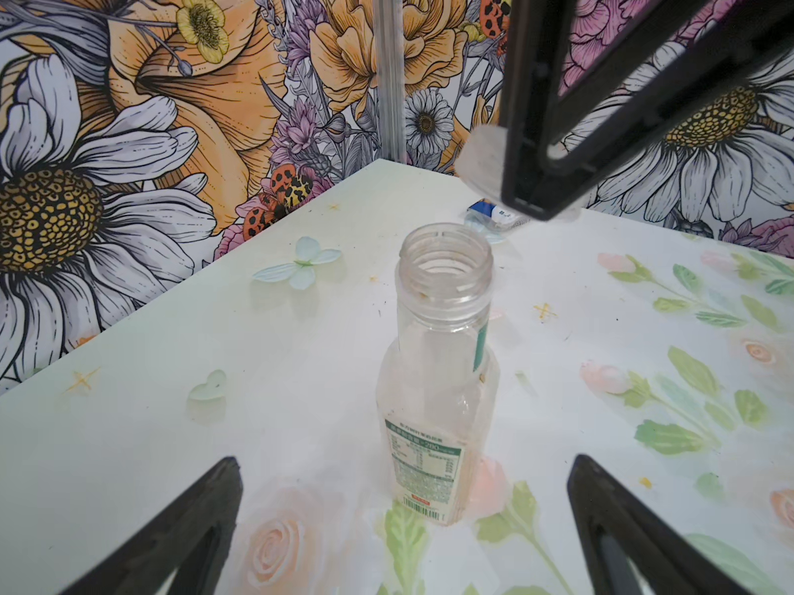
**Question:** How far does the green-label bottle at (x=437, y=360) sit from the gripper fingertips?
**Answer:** 53 mm

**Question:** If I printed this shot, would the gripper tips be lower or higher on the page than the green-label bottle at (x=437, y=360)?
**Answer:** lower

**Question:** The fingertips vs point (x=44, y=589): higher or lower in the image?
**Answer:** higher

